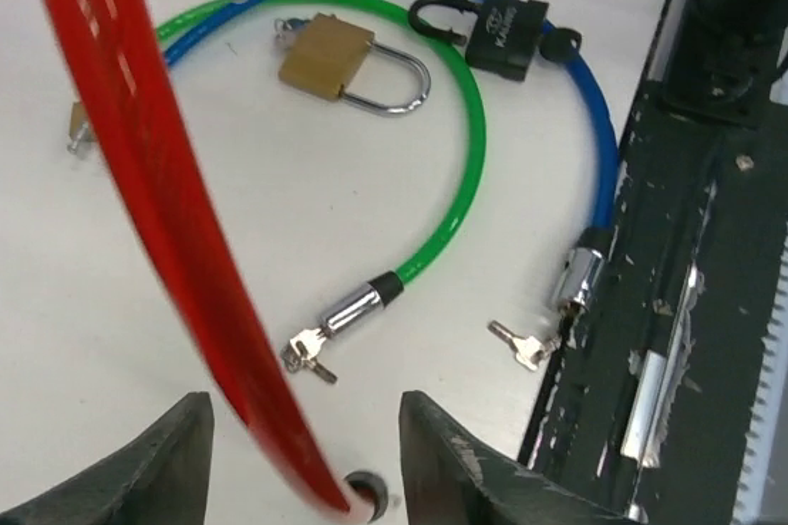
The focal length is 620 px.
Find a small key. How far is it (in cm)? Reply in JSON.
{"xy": [532, 350], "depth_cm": 39.1}
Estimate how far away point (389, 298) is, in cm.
39.5
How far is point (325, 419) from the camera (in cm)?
38.7
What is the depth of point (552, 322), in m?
0.40
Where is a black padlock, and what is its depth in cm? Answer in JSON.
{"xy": [507, 37], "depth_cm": 44.8}
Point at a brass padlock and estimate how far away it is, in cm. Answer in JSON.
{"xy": [327, 44], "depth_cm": 47.4}
